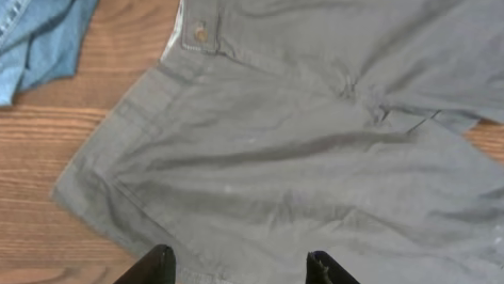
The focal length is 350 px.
Operator: How far in front of the tool tip does the grey cloth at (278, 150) sit along the gripper's axis, ignoring sideways offset?
1: 28 cm 2: 19 cm
Robot: 1: 28 cm
Operator: How far must I translate sideways so my jaws align with the grey cloth?
1: 4 cm to the left 2: 4 cm to the right
Robot: 2: 4 cm to the right
